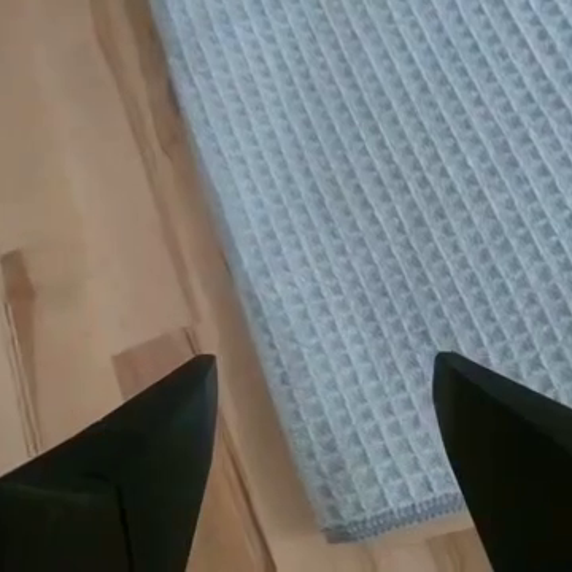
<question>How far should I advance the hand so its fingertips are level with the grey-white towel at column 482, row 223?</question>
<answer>Around 3.5 in</answer>
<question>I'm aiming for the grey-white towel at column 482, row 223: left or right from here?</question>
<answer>Right</answer>
